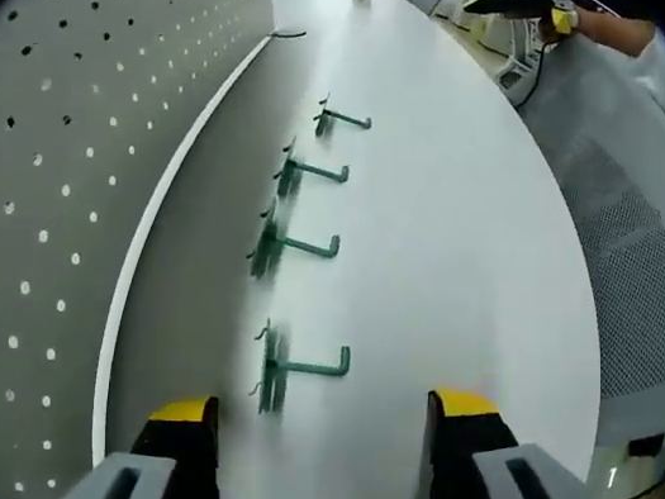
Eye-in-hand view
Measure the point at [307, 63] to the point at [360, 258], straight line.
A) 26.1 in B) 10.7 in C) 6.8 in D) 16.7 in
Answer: B)
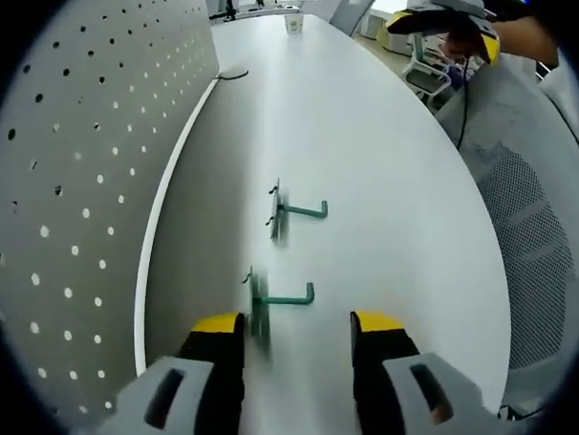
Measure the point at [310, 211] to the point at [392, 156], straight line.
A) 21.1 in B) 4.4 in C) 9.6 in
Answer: B)
